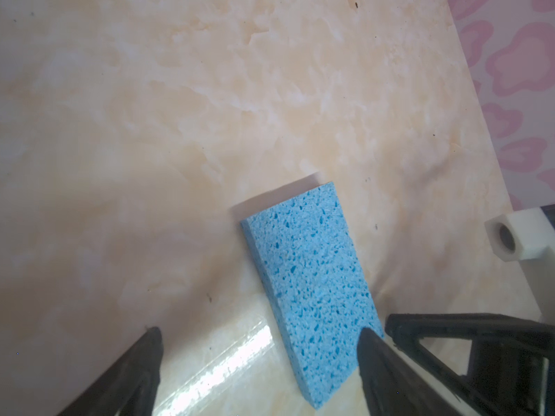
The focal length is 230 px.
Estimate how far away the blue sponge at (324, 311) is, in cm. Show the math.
Actual size ~ 12.0 cm
Opposite edges: (286, 201), (348, 376)
Apparent size = sqrt((348 - 286)**2 + (376 - 201)**2) = 186 px
Distance from the camera = focal length * actual size / apparent size = 230 * 12.0 / 186 = 14.8 cm
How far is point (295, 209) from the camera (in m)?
0.156
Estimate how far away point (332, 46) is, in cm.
21.4
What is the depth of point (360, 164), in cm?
21.1
